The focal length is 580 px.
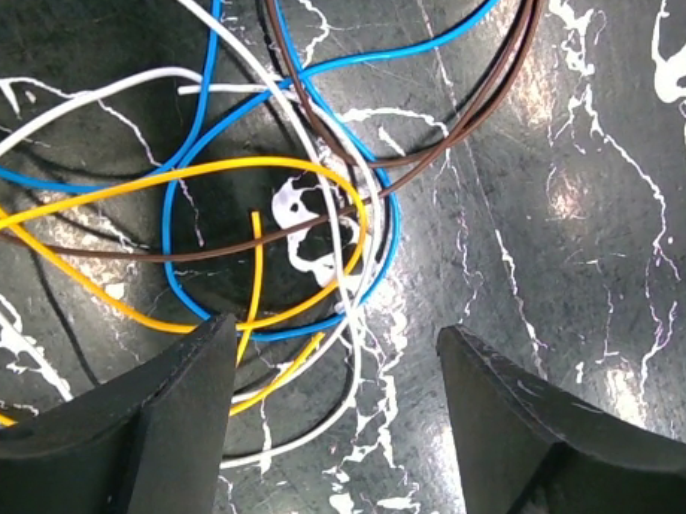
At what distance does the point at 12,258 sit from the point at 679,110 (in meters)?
0.211

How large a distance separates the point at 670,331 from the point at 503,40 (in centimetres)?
12.9

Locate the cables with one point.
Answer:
[357,218]

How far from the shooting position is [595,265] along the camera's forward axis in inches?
7.93

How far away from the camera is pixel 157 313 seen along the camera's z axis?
17.1 centimetres

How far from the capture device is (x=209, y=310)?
175mm

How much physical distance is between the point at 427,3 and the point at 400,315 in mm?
94

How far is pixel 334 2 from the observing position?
0.158 metres

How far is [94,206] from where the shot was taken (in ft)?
0.521

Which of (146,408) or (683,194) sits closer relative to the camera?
(146,408)

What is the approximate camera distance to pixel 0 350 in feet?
0.539

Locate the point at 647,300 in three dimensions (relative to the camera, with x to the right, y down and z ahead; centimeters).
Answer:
(11.2, 1.6, 21.1)

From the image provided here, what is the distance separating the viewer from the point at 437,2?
0.536 ft

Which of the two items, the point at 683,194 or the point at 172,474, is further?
the point at 683,194

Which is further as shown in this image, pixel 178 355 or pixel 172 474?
pixel 178 355

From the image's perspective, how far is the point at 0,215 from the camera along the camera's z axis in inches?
5.17

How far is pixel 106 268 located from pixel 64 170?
2.9 centimetres

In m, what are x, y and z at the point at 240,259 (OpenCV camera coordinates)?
(-0.030, 0.001, 0.172)
